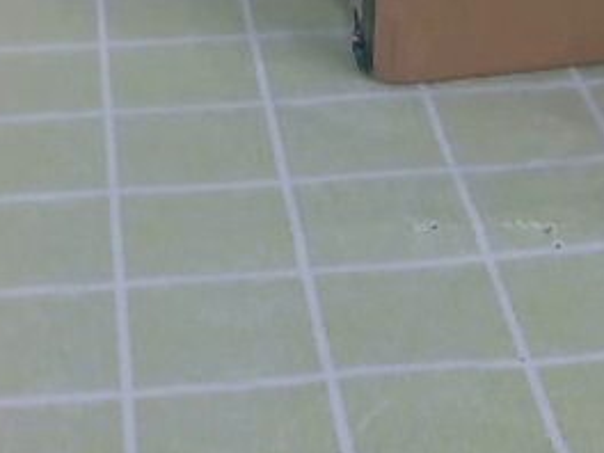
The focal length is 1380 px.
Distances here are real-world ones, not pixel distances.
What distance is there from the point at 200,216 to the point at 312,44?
9.7 cm

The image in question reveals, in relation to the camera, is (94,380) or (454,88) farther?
(454,88)

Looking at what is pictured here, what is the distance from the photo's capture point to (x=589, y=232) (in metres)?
0.38

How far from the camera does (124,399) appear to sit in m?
0.33

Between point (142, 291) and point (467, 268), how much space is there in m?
0.09

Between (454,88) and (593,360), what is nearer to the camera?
(593,360)

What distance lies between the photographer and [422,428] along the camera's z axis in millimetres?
320

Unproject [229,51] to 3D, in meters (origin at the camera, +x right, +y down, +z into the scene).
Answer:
(-0.023, -0.056, 0.452)

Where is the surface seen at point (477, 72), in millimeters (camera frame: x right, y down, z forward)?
(54, -48, 437)

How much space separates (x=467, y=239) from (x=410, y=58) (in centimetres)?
7.7

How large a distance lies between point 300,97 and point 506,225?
0.09m

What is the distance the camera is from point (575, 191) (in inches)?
15.56

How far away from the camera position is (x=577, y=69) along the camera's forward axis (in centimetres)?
44.4

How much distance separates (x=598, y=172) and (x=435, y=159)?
0.150 feet

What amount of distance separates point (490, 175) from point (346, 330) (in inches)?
3.14

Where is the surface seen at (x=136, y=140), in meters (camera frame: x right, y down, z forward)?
(-0.049, -0.025, 0.412)

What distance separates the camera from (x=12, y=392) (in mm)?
327

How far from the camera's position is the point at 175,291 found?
35.8 centimetres

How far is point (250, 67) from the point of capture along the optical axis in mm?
445

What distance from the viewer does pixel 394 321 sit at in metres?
0.35

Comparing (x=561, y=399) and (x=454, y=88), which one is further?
(x=454, y=88)
